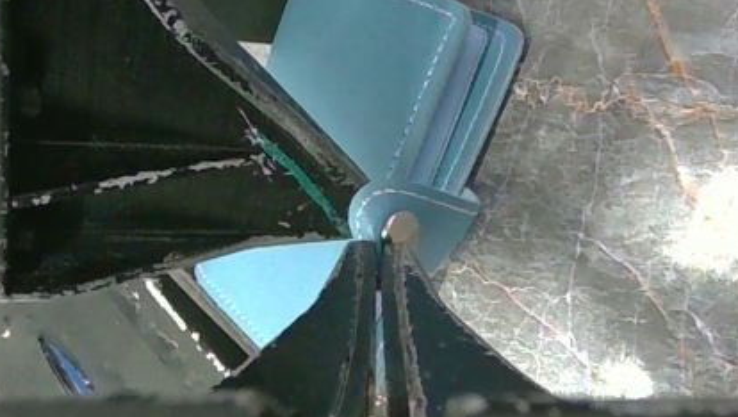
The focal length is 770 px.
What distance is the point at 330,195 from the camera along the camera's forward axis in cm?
16.1

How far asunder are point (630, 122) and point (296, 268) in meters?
0.09

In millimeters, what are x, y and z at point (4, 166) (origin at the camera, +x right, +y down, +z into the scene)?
(-57, -7, 121)

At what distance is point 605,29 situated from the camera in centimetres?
17.0

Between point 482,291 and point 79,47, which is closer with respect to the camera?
point 79,47

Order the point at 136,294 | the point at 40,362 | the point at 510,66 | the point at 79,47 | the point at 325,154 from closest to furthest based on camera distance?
the point at 79,47 → the point at 325,154 → the point at 510,66 → the point at 136,294 → the point at 40,362

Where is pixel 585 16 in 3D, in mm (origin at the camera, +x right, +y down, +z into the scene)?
(50, -44, 174)

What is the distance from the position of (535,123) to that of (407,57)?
3.4cm

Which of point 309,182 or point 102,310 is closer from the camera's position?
point 309,182

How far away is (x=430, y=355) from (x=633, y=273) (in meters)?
0.09

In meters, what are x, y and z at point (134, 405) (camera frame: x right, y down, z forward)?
(-0.010, 0.009, 0.034)

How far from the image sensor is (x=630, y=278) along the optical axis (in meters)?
0.16

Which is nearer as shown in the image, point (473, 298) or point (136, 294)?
point (473, 298)

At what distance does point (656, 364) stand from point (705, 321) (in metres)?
0.01

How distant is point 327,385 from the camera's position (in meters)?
0.08

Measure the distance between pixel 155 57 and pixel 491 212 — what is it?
9.3 cm

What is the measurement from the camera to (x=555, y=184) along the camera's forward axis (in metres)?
0.18

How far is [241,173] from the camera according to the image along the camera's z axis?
0.15m

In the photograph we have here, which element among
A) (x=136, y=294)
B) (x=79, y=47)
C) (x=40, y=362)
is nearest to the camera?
(x=79, y=47)

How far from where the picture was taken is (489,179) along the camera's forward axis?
191mm

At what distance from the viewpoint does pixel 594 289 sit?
16.9 centimetres

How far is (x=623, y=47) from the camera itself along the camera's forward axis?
0.17 metres
